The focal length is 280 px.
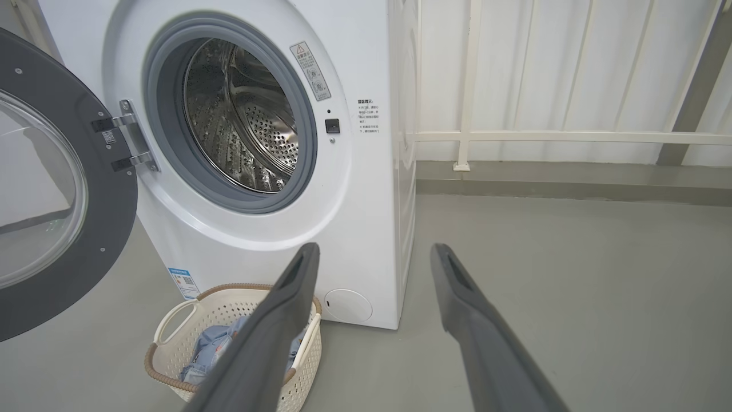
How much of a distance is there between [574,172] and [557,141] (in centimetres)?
14.8

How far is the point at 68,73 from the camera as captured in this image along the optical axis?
0.416 m

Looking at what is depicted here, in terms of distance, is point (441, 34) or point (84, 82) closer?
point (84, 82)

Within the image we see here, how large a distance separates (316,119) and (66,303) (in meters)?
0.514

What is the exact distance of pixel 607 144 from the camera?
113.3 centimetres

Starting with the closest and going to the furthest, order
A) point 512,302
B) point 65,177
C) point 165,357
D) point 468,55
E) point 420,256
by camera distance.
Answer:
1. point 65,177
2. point 165,357
3. point 512,302
4. point 420,256
5. point 468,55

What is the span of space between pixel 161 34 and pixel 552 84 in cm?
120.0

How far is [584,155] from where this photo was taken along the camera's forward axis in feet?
3.866

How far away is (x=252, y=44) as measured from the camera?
39.5 cm

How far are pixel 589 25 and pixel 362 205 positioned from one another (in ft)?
3.476

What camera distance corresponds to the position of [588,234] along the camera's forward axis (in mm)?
862

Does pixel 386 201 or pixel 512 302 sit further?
pixel 512 302

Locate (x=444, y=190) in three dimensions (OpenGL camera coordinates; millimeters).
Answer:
(333, 60, -1169)

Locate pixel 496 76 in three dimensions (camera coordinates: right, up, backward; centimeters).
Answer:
(50.9, 49.1, -107.3)

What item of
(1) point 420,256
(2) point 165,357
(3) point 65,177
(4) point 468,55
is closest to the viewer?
(3) point 65,177

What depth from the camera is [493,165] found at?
123.4 centimetres

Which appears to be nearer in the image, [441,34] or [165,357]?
[165,357]

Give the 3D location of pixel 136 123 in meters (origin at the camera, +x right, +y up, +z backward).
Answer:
(-0.414, 0.148, -0.509)

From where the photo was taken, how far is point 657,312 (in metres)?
0.589

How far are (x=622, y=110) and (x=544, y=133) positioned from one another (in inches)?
9.78

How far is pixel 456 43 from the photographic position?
1.038m

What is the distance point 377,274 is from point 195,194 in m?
0.394

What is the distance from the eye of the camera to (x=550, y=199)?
1.065m
